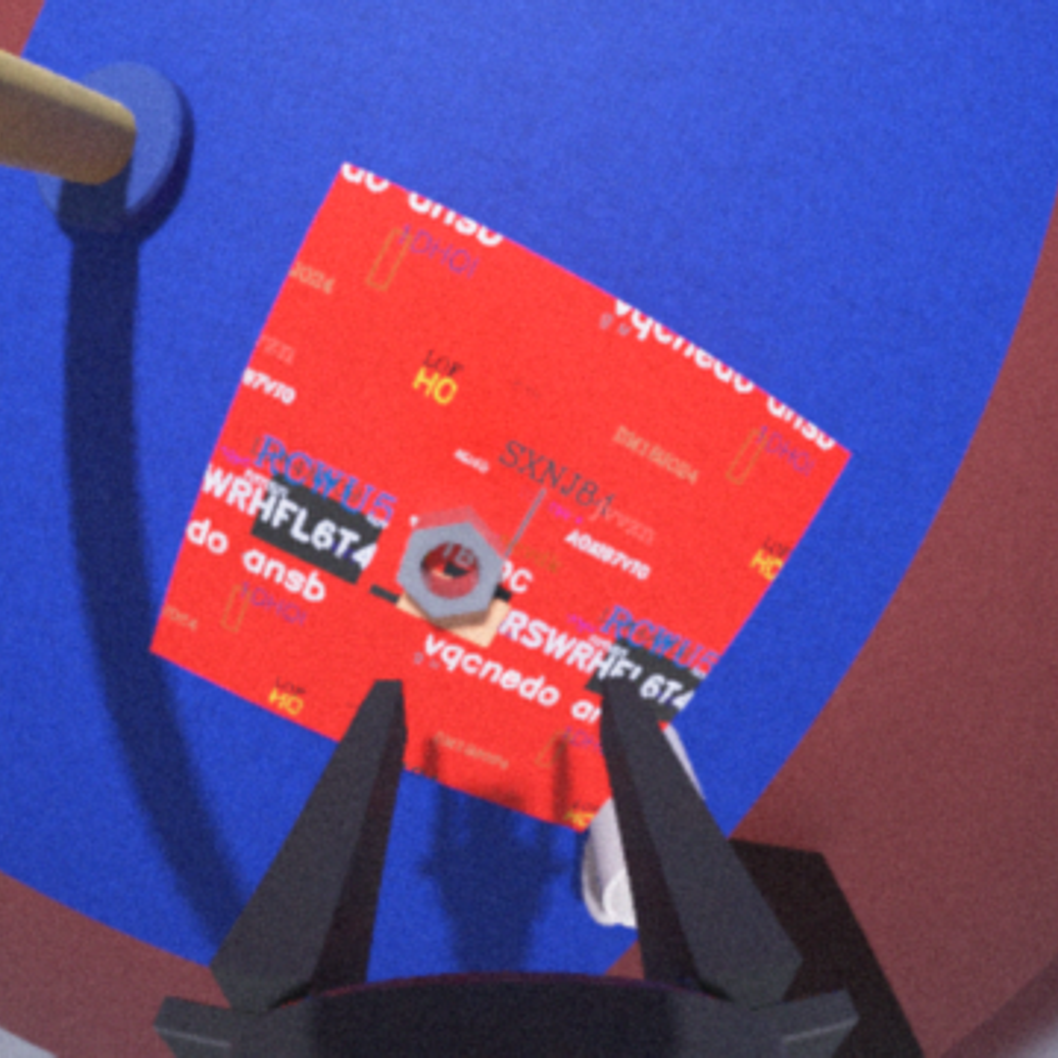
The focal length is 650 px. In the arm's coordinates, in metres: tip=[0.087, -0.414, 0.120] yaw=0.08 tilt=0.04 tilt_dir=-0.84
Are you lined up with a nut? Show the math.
Nut: at (451, 589)
Going straight down, the gripper lands at: (494, 570)
Gap right in the picture: about -0.016 m
Gap up in the picture: about -0.010 m
Picture right, in the arm's axes = (cos(yaw), sin(yaw)) = (cos(0.08), sin(0.08)) = (0.997, 0.080)
Picture up, in the arm's axes = (-sin(yaw), cos(yaw)) = (-0.080, 0.997)
Move = gap right * picture right + gap up * picture up = -0.016 * (0.997, 0.080) + (-0.010) * (-0.080, 0.997) = (-0.015, -0.011) m
New position = tip + move = (0.087, -0.414) + (-0.015, -0.011) = (0.072, -0.425) m
Length of the move = sqrt((-0.015)^2 + (-0.011)^2) = 0.019 m
Lined up (within 0.02 m)? 0.019 < 0.02, so yes
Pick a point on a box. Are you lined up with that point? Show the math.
Box: at (504, 427)
Going straight down, the gripper lands at: (494, 570)
Gap right in the picture: about 0.004 m
Gap up in the picture: about 0.044 m
Picture right, in the arm's axes = (cos(yaw), sin(yaw)) = (cos(0.08), sin(0.08)) = (0.997, 0.080)
Picture up, in the arm's axes = (-sin(yaw), cos(yaw)) = (-0.080, 0.997)
Move = gap right * picture right + gap up * picture up = 0.004 * (0.997, 0.080) + 0.044 * (-0.080, 0.997) = (0.000, 0.044) m
New position = tip + move = (0.087, -0.414) + (0.000, 0.044) = (0.087, -0.370) m
Length of the move = sqrt(0.000^2 + 0.044^2) = 0.044 m
Lined up (within 0.02 m)? 0.044 >= 0.02, so no
